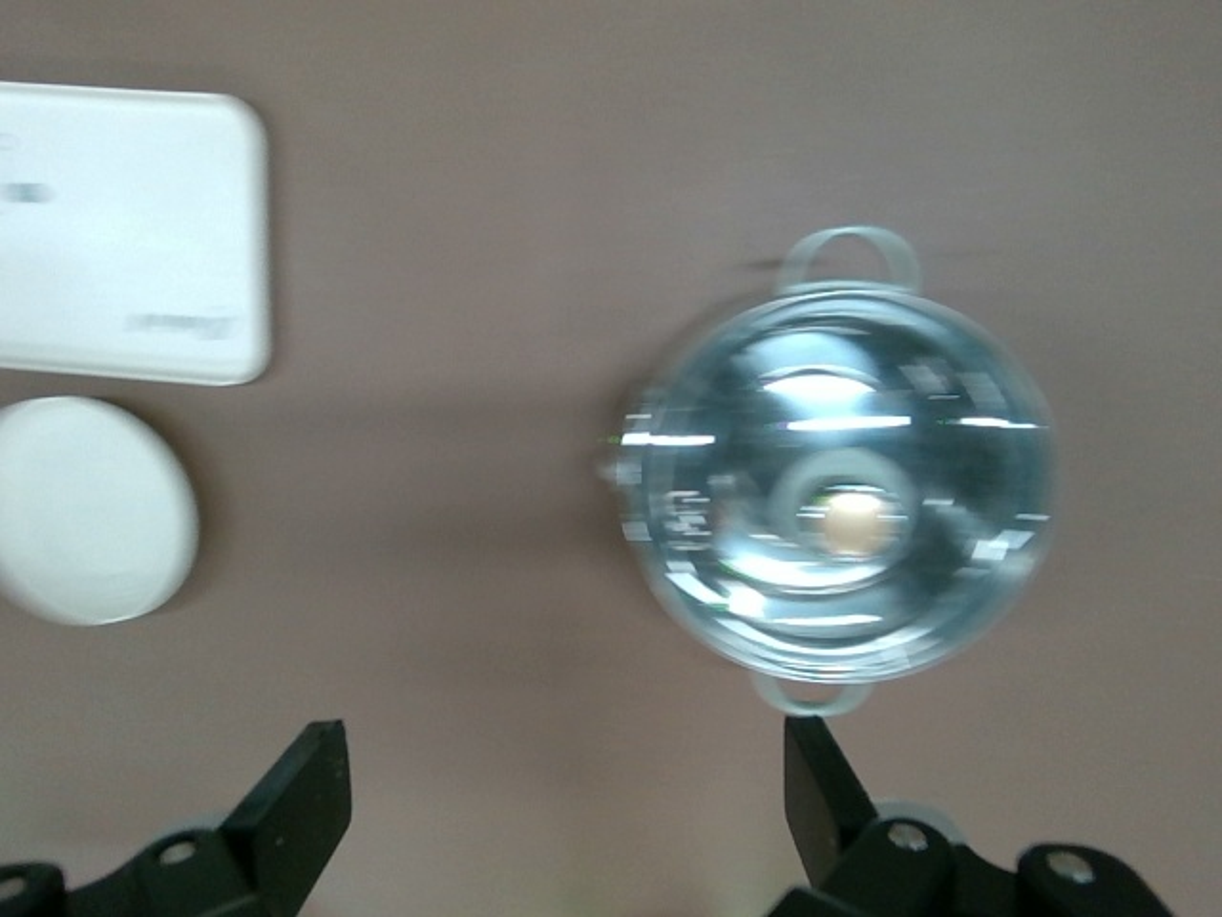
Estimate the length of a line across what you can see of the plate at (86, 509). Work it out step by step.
True size ~ 20.0 cm
Opposite edges: (100, 402), (100, 623)
Size in the image = 623 - 402 = 221 px
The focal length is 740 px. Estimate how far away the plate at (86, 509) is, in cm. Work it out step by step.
Depth = focal length * true size / size in the image = 740 * 20.0 / 221 = 67.0 cm
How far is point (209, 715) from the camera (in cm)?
68.2
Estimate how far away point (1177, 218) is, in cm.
50.8
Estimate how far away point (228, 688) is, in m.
0.674
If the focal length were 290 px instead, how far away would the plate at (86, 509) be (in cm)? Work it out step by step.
Depth = focal length * true size / size in the image = 290 * 20.0 / 221 = 26.2 cm
